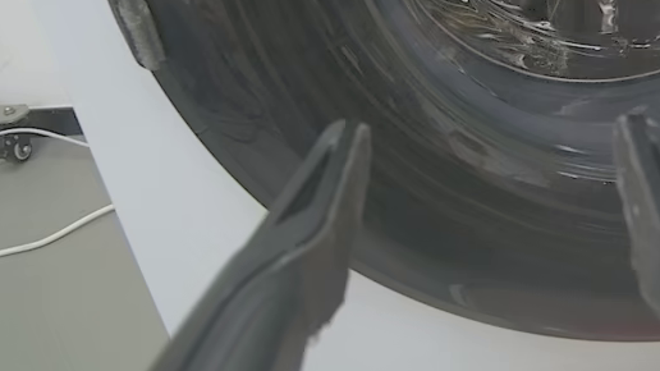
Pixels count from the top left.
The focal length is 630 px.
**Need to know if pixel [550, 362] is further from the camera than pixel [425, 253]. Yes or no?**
yes

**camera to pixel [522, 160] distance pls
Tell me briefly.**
0.346 m from the camera.

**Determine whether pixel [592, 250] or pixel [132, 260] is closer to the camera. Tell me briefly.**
pixel [592, 250]

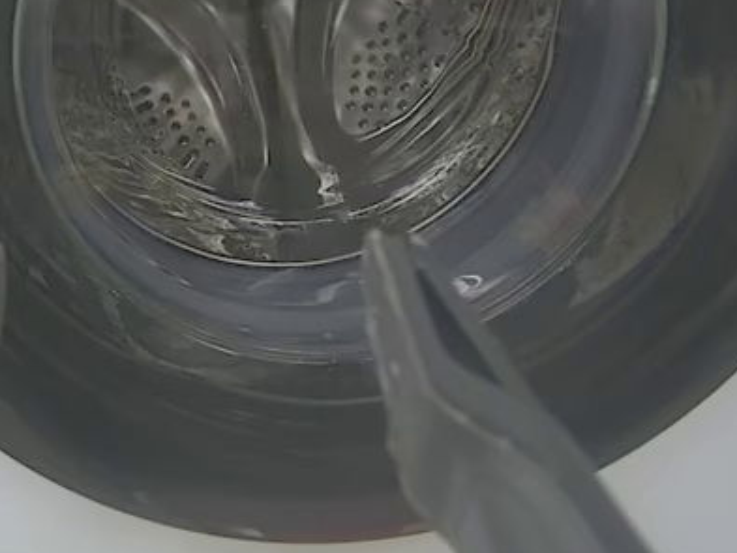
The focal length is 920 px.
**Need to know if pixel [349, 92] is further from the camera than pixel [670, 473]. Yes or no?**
no

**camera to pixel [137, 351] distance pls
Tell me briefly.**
0.469 m from the camera.

